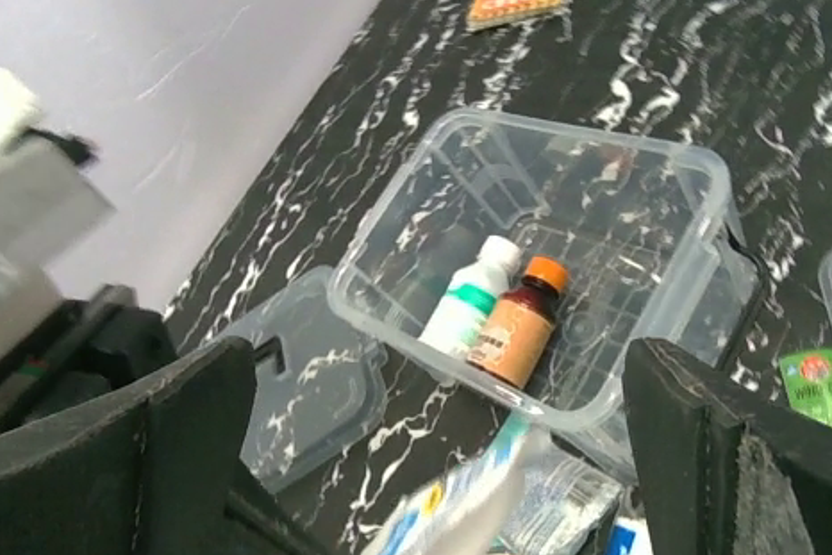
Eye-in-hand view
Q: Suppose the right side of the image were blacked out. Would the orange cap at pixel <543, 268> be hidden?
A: yes
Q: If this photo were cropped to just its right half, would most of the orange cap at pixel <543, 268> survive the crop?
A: yes
